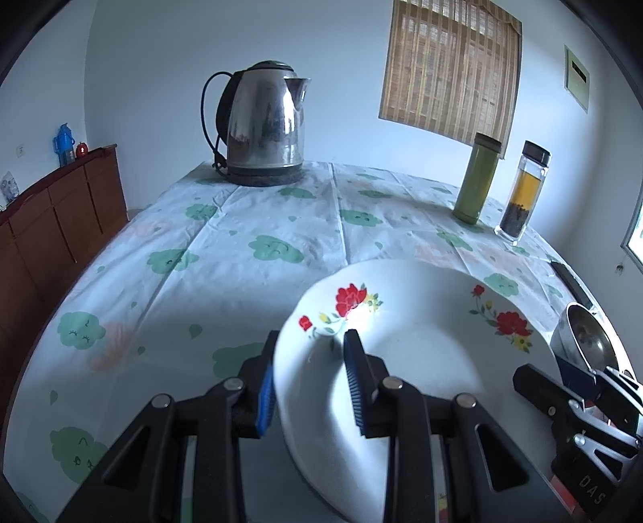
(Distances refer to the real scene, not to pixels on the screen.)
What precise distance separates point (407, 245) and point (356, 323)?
20.5 centimetres

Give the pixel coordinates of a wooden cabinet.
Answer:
[48, 225]

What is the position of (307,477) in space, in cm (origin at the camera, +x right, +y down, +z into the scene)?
(-0.2, 6.7, 6.1)

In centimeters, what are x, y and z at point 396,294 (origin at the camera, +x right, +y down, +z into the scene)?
(5.6, 1.3, 16.1)

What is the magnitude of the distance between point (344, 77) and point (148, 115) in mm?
1481

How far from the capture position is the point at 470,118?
4.311ft

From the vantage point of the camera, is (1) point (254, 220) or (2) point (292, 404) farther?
(1) point (254, 220)

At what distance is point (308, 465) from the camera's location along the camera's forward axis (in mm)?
66

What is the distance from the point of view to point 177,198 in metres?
0.363

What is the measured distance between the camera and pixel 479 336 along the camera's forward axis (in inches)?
5.58

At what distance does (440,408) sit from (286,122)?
0.469 m

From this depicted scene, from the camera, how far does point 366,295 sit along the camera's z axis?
0.153m

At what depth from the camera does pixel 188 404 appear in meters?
0.068

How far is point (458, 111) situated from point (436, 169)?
53.0cm

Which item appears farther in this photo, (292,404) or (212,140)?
(212,140)

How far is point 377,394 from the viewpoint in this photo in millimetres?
74

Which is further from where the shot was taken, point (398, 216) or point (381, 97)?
point (381, 97)

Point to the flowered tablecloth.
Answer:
(241, 262)

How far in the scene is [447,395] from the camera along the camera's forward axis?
11.9 cm
